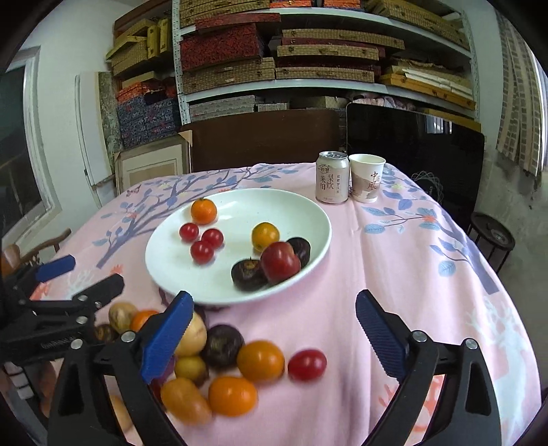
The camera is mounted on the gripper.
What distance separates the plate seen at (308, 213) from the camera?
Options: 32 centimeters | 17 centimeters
32 centimeters
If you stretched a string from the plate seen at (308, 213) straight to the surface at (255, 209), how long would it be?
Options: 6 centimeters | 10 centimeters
10 centimeters
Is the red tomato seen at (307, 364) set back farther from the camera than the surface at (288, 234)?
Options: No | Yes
No
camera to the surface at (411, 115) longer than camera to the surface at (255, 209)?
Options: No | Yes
Yes
